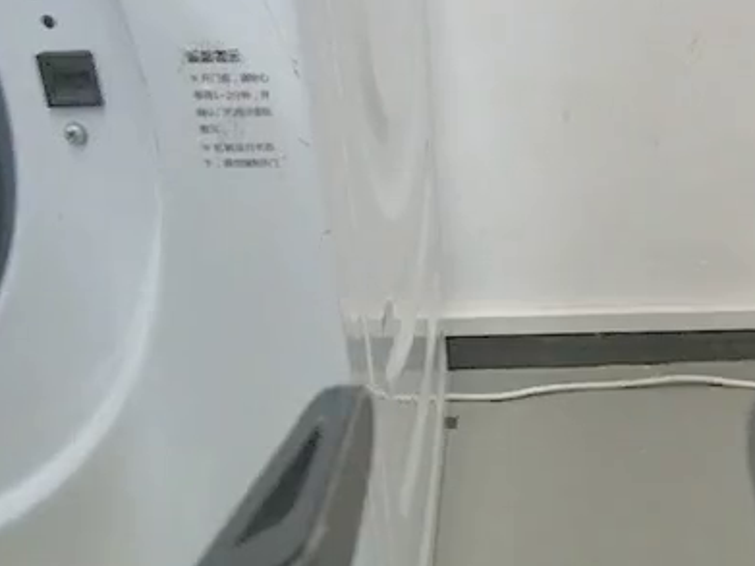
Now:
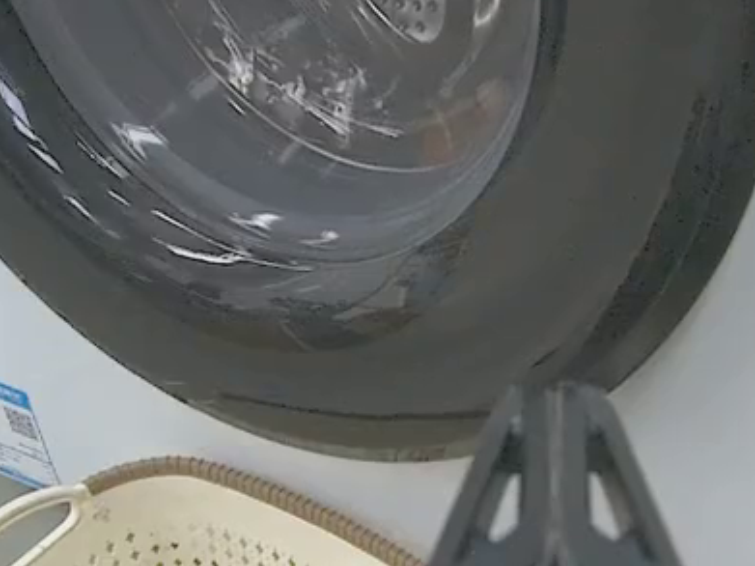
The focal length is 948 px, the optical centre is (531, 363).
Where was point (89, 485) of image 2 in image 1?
out of view
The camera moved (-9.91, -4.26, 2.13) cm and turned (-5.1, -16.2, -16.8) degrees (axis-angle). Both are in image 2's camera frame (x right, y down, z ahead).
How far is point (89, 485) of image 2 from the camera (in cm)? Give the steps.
Match in image 1: out of view, so can't triangulate
Estimated depth ≈ 59.2 cm
